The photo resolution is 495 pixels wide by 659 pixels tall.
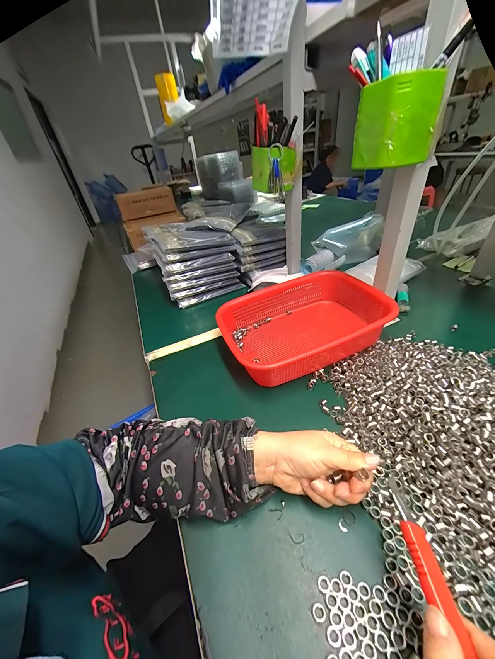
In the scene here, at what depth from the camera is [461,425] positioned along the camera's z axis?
0.283 metres

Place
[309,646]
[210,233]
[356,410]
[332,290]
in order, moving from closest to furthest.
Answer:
[309,646], [356,410], [332,290], [210,233]

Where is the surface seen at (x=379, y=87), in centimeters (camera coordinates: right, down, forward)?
(14.6, -26.8, 27.5)

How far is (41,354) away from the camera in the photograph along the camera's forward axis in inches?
71.03

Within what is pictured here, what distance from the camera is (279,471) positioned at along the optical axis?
0.253 metres

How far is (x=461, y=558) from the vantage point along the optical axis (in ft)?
0.732

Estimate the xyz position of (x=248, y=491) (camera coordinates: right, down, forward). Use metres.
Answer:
(0.001, 0.163, 0.249)

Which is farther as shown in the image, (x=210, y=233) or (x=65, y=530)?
(x=210, y=233)

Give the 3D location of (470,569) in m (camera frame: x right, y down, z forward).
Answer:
(0.195, 0.210, 0.217)

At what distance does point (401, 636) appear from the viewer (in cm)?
19.3

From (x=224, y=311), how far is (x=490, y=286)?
24.96 inches

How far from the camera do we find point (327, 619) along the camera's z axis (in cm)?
20.4

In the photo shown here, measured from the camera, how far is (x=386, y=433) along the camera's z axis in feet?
1.013

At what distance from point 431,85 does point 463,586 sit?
1.545 feet

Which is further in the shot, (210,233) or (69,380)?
(69,380)

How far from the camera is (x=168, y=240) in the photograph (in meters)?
0.624

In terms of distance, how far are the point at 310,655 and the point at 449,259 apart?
2.830 feet

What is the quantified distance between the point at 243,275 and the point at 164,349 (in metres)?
0.310

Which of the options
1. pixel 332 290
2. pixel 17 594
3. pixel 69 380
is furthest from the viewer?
pixel 69 380

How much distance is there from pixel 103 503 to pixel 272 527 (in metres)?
0.174

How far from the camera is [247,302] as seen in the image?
0.516 metres

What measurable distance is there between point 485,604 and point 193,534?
258 mm
